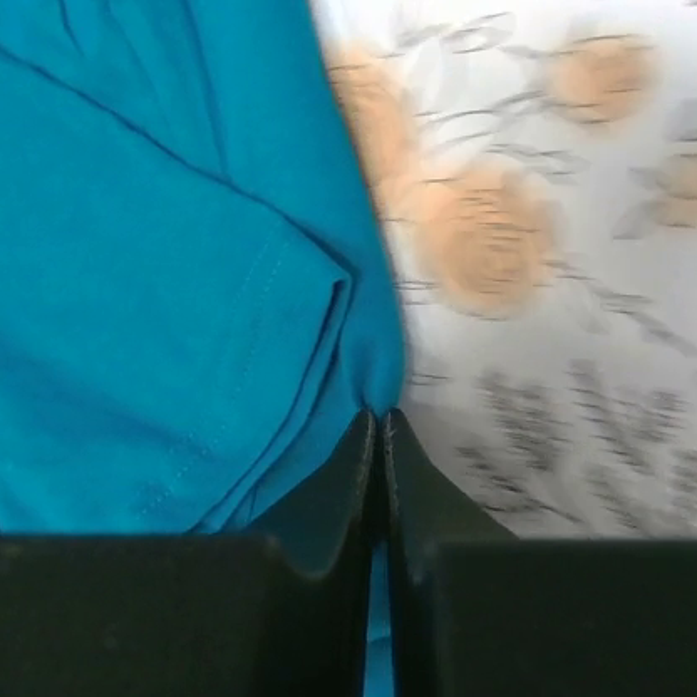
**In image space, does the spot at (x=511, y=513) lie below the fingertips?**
yes

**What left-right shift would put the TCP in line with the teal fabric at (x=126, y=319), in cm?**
left: 6.7 cm

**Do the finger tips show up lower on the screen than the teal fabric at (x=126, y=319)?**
yes

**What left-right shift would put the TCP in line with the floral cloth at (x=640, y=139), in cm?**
right: 4.9 cm

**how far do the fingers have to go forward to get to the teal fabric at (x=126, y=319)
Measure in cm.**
3.3 cm

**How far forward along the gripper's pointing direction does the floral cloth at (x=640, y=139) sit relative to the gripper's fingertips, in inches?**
1.1 in

